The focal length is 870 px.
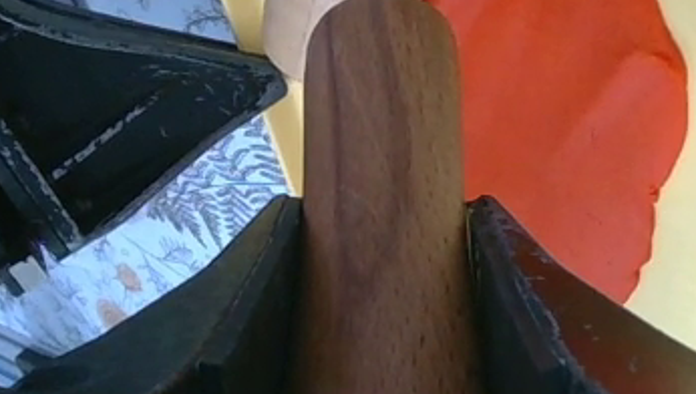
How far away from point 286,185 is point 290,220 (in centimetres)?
19.8

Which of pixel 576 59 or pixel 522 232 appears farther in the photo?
pixel 576 59

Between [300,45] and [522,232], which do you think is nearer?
[522,232]

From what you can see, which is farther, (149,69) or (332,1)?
(149,69)

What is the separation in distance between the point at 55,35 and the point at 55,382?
0.177m

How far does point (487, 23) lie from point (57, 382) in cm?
16.3

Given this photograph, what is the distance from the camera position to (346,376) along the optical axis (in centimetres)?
11.0

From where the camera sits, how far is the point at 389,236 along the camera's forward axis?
0.123 metres

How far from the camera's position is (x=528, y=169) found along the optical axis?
9.43 inches

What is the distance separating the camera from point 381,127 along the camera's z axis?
13.5cm

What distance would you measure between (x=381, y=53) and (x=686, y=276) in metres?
0.136

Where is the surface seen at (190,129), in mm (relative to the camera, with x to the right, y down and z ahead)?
(-47, -21, 264)

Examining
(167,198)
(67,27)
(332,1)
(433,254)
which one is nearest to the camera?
(433,254)

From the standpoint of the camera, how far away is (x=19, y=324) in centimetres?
62.0

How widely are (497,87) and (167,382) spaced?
169 mm

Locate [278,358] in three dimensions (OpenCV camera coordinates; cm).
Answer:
(-0.9, 2.1, 12.0)

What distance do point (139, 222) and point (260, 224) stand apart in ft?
0.997

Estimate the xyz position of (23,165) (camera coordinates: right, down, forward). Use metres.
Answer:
(-0.085, -0.009, 0.234)

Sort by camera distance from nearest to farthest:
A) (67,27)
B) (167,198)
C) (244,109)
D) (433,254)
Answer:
(433,254)
(67,27)
(244,109)
(167,198)

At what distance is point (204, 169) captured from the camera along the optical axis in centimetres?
36.0

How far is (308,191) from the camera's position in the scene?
5.39 inches

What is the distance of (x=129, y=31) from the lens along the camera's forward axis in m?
0.247

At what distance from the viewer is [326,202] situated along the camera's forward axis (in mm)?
131
